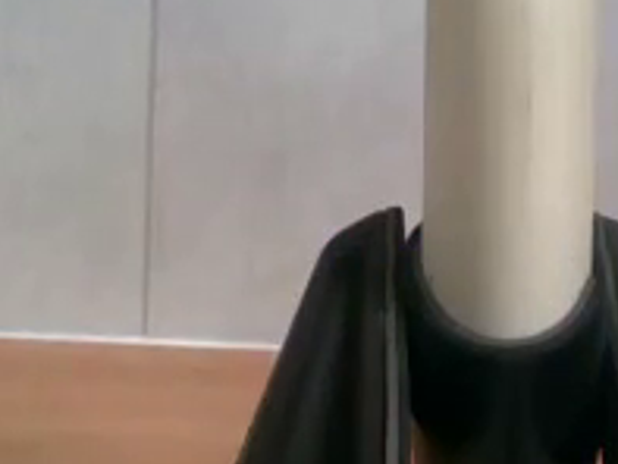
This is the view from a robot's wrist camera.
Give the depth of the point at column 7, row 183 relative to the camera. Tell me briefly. 68.5 cm from the camera.
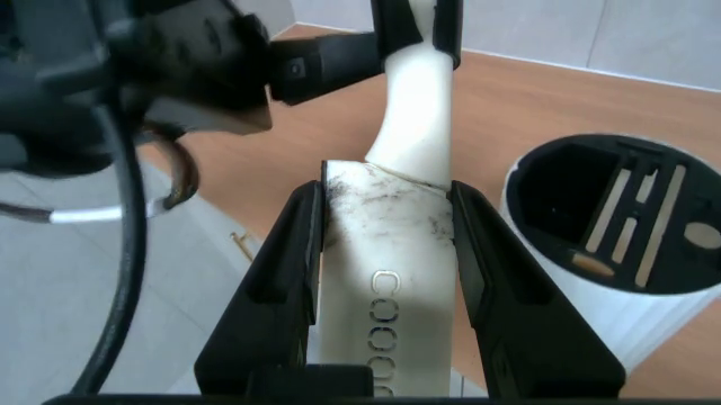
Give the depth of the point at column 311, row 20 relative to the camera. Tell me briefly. 105.8 cm from the camera.
